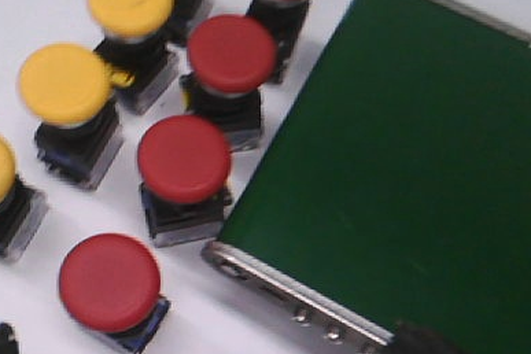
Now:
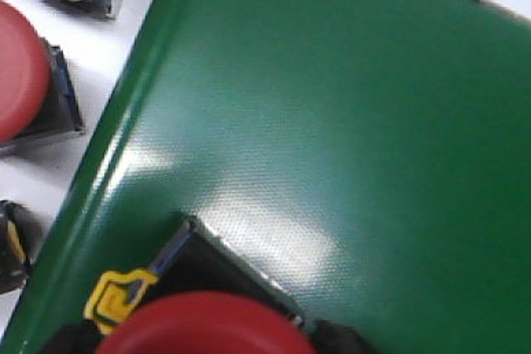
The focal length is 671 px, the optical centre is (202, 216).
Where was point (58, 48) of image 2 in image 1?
hidden
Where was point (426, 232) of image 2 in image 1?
[504, 168]
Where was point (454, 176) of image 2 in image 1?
[520, 138]
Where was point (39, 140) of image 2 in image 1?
[237, 133]
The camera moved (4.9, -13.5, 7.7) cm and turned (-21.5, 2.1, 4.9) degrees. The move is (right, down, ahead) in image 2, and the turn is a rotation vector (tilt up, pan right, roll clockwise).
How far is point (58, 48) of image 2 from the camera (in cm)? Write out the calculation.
In image 1: hidden, so can't triangulate
Depth by eye ~ 22.2 cm
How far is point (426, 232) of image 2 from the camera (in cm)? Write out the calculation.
In image 1: (504, 168)
Lens distortion: small
Without the rotation = (504, 168) rotated by (21.5, -2.1, -4.9) degrees = (490, -131)
Shift in y = -131 - 232 = -363 px
Pixels from centre = -131 - 216 = -347 px
Depth = (focal length * move down - pixels from centre * move ahead) / shift = (671 * (-13.5) - (-347) * 7.7) / (-363) = (-9058.5 - (-2671.9)) / (-363) = -6386.6 / (-363) = 17.6 cm
